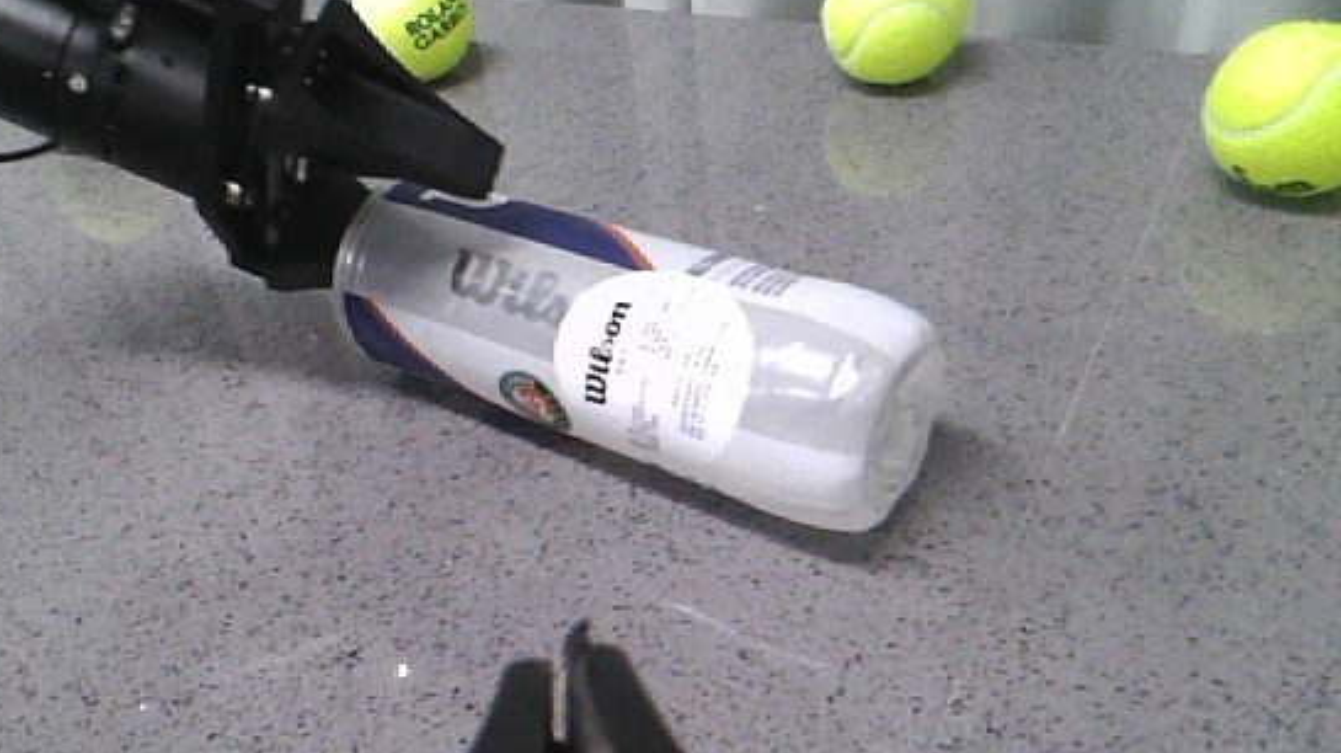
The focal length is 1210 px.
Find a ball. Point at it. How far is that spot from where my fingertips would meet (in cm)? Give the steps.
Where the fingertips would meet: at (576, 744), depth ≈ 11.7 cm
Ball: at (1273, 102), depth ≈ 46.5 cm
Forward = object depth − fingertip depth = 46.5 − 11.7 = 34.8 cm
Right of the fingertips ≈ 27.4 cm
Down from the fingertips ≈ -15.0 cm
Total distance = √(forward² + right² + down²) = √(34.8² + 27.4² + (-15.0)²) = 46.8 cm
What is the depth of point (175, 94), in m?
0.380
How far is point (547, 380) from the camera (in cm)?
39.6
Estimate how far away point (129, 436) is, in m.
0.475
